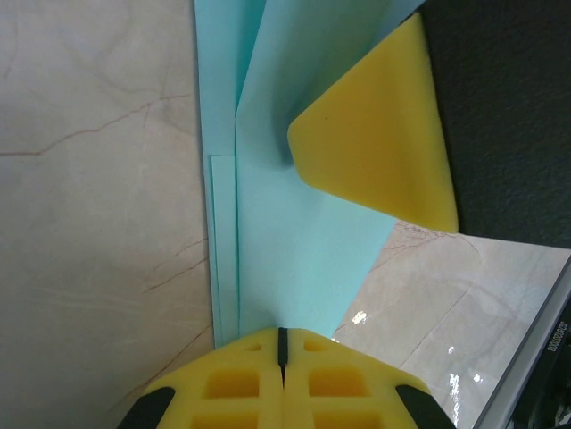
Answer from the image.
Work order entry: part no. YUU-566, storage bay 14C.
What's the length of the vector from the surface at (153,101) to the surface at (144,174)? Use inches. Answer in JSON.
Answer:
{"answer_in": 0.6}
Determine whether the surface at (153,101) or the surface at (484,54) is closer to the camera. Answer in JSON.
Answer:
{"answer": "surface at (484,54)"}
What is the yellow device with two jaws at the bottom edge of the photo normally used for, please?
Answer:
Gripping and picking up objects
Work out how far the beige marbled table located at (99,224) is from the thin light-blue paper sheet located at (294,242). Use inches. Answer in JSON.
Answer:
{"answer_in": 1.9}
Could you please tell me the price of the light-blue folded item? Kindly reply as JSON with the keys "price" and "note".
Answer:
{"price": null, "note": "I'm afraid the price can't be told from the photo."}
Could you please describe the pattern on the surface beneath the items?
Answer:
Marbled, with reddish-brown veins
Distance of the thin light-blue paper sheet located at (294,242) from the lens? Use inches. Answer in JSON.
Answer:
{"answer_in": 3.7}
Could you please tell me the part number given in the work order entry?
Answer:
YUU-566
